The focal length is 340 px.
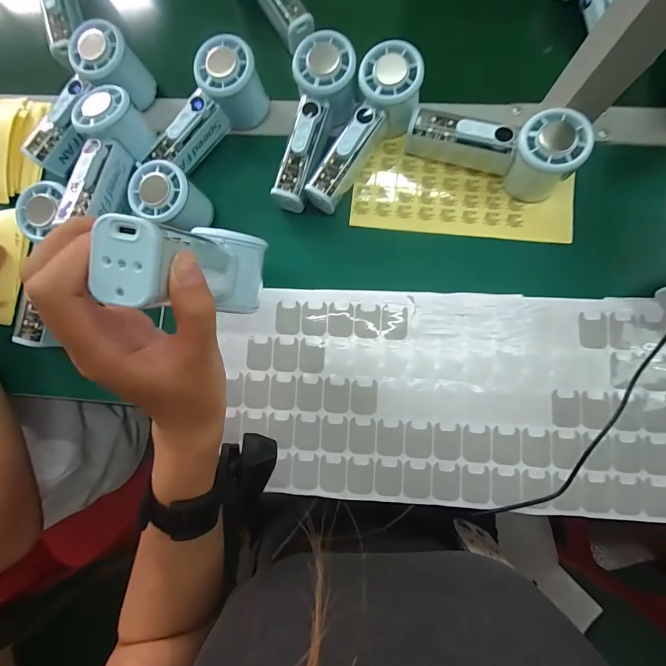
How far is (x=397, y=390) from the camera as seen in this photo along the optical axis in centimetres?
33.3

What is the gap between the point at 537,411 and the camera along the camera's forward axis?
321mm

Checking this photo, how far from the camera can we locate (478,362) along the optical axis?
0.330 metres

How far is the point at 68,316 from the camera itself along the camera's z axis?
5.77 inches

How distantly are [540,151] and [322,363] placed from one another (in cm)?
26.8

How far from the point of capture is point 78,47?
1.068 ft

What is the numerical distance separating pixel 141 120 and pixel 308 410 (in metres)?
0.333

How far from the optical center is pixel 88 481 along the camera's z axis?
0.472m

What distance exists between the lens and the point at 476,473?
321 millimetres

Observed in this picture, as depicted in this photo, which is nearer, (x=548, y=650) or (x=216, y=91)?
(x=548, y=650)

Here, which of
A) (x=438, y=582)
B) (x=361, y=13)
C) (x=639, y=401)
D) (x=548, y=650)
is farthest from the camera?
(x=361, y=13)

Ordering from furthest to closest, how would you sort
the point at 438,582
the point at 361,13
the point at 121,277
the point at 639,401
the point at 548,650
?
the point at 361,13 → the point at 639,401 → the point at 438,582 → the point at 548,650 → the point at 121,277

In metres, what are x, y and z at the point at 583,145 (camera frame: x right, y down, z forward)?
(0.209, -0.157, 0.283)

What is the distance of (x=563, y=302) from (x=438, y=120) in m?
0.211

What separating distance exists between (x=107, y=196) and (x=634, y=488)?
549mm

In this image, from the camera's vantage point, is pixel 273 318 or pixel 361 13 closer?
pixel 273 318

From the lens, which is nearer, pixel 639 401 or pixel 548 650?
pixel 548 650

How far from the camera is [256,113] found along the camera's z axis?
0.362 m

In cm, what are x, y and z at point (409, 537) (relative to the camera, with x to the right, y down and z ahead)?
(8.3, 22.2, 37.5)

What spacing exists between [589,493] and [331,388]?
251mm

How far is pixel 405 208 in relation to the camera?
35.2 cm

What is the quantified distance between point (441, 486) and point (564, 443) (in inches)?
4.69

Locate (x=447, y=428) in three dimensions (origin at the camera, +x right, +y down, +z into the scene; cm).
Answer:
(10.9, 9.1, 32.7)
